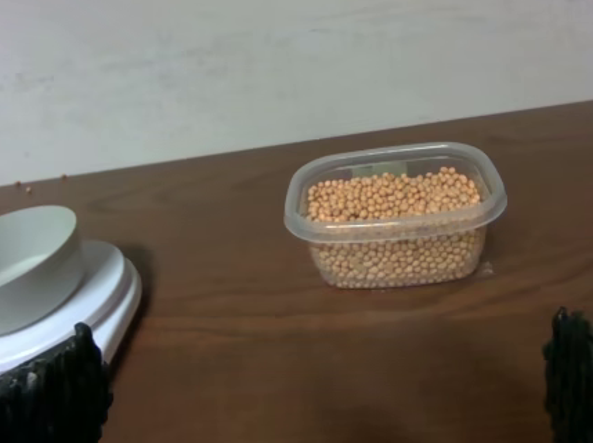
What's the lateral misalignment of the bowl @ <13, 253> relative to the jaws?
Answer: Looks like 10.2 inches left.
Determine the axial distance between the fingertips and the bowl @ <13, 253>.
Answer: Around 10.1 inches to go.
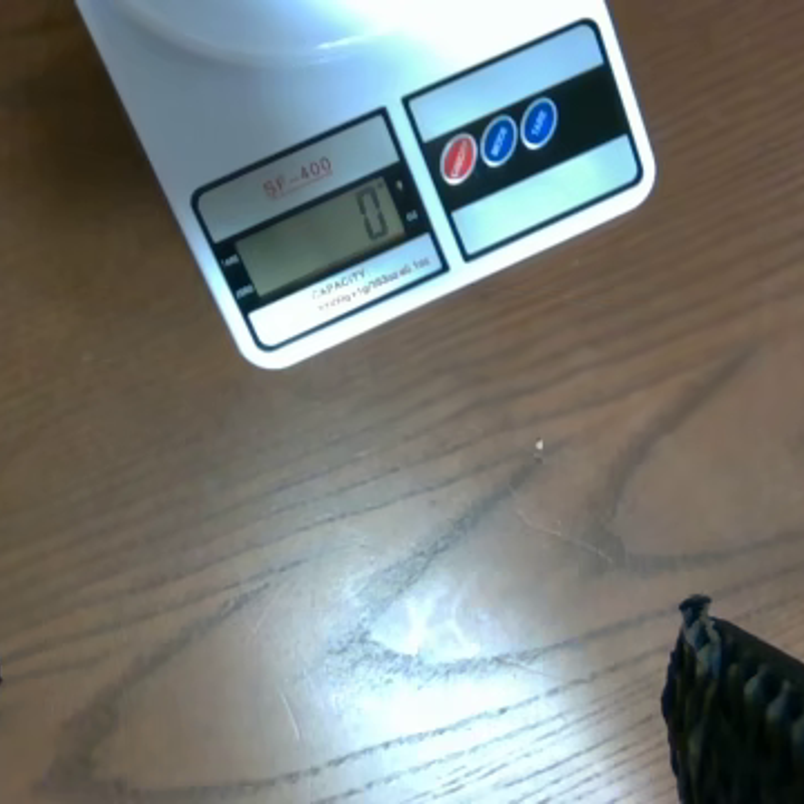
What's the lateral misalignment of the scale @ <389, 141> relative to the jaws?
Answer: Looks like 0.7 inches right.
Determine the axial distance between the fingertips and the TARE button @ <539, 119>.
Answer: Around 7.0 inches to go.
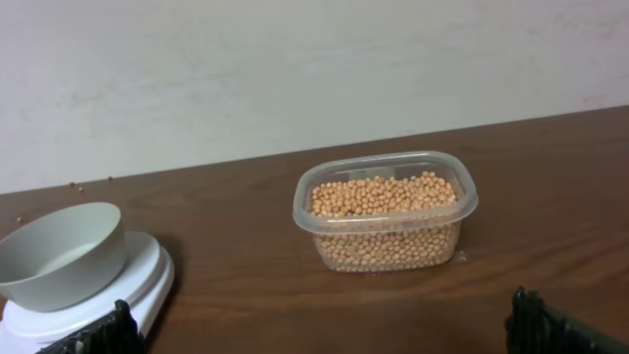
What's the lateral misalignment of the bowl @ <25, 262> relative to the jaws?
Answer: Looks like 11.1 inches left.
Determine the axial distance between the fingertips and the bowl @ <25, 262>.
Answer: Around 9.0 inches to go.
